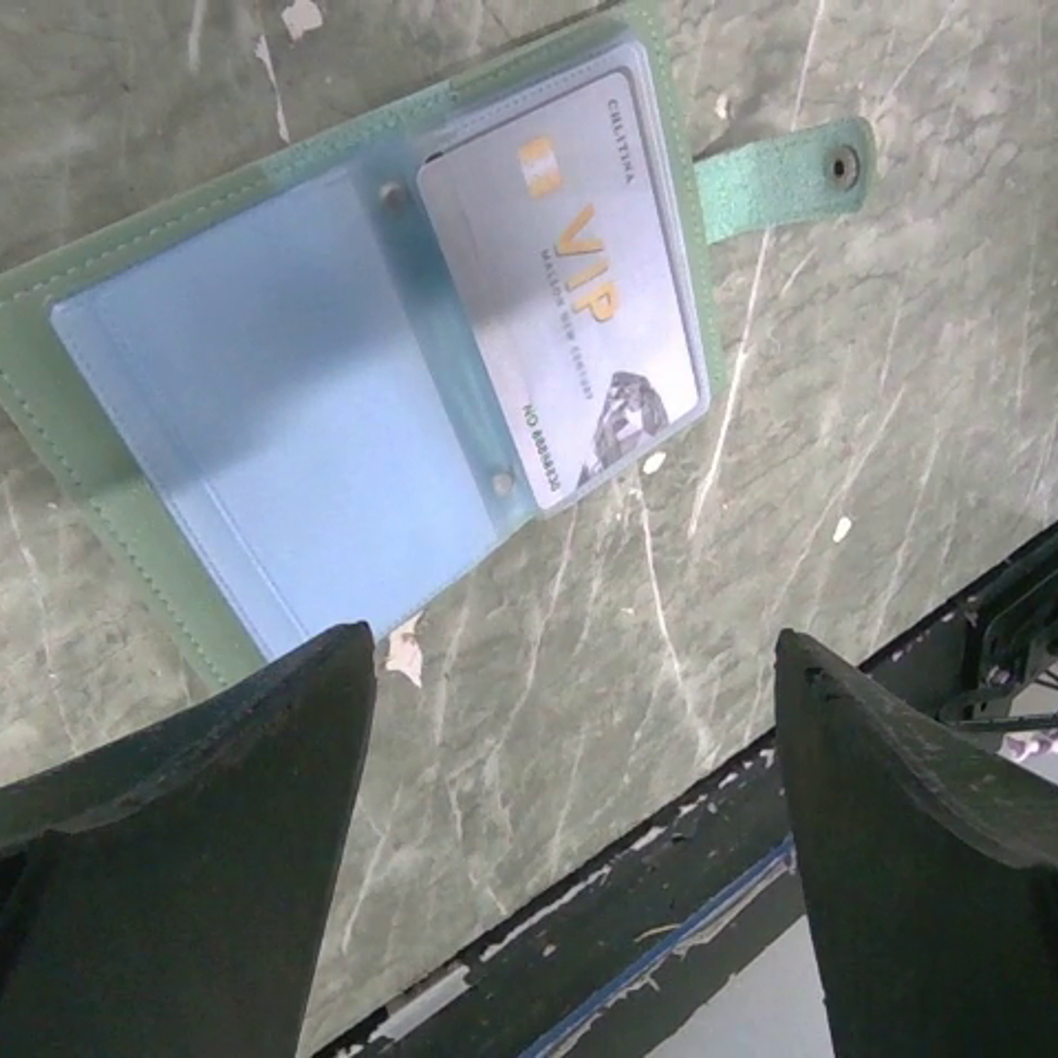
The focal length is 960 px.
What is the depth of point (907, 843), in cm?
8.4
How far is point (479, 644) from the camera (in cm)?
25.5
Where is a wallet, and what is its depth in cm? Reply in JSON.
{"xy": [329, 369], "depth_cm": 18.8}
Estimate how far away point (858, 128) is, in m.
0.279
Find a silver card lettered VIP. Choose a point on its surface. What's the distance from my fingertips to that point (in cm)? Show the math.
Where the fingertips would meet: at (571, 647), depth ≈ 14.9 cm
Silver card lettered VIP: at (538, 192), depth ≈ 20.1 cm
Forward = object depth - fingertip depth = 20.1 - 14.9 = 5.2 cm
Right of the fingertips ≈ -0.9 cm
Down from the fingertips ≈ -9.0 cm
Straight-line distance = √(forward² + right² + down²) = √(5.2² + (-0.9)² + (-9.0)²) = 10.4 cm
